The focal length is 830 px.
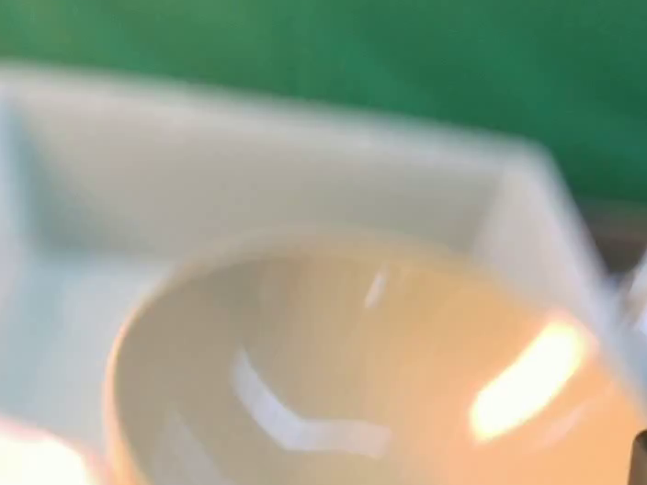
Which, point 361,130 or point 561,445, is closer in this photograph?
point 561,445

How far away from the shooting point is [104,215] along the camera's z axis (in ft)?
1.955

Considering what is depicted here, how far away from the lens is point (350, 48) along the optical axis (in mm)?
578

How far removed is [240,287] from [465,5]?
0.960 feet

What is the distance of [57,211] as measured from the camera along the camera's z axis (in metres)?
0.593

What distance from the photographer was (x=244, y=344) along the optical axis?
1.196 ft

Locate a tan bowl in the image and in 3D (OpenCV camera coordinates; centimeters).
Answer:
[352,419], at (1.3, 8.2, 38.2)

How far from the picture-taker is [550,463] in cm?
34.1

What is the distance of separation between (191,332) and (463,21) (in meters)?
0.325

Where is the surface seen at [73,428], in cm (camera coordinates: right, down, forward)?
(-14.1, 10.6, 48.0)

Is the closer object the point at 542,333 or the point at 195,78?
the point at 542,333

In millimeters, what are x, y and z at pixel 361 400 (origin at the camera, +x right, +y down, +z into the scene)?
(18, 74, 386)

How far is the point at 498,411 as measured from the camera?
371 mm

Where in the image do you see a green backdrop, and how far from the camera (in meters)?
(390, 33), 0.571 meters

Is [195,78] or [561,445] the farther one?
[195,78]

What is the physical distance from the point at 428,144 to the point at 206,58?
6.48 inches

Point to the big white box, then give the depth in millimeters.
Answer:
[30,179], 577 millimeters

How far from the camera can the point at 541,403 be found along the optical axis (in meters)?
0.360

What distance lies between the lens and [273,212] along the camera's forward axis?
601mm
